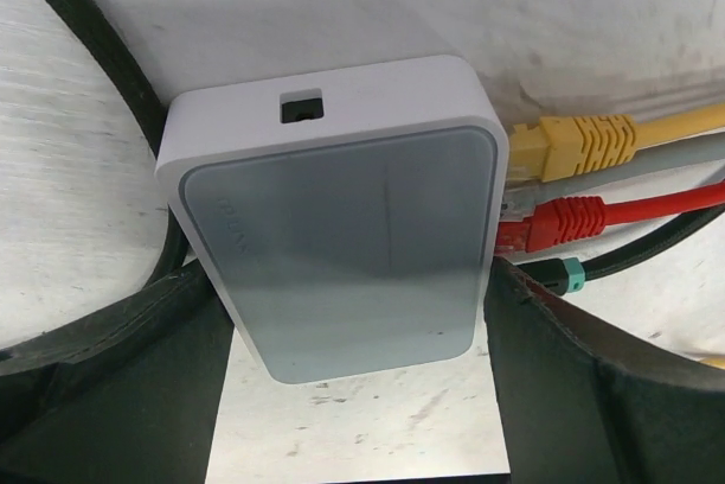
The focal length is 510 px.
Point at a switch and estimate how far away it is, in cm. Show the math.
Position in the image: (338, 235)
Edges: (191, 245), (501, 198)
Apparent span = sqrt((501 - 191)^2 + (245 - 198)^2) = 314 px
Actual span ≈ 6.8 cm
Depth = focal length * actual span / apparent span = 510 * 6.8 / 314 = 11.0 cm
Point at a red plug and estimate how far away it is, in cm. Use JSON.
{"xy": [559, 223], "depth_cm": 13.5}
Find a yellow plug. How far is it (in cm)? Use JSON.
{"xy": [569, 144], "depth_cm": 11.4}
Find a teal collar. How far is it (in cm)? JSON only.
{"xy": [576, 274], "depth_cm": 15.8}
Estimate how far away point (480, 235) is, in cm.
12.0
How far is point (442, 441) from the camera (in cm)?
29.9
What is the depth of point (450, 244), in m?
0.121
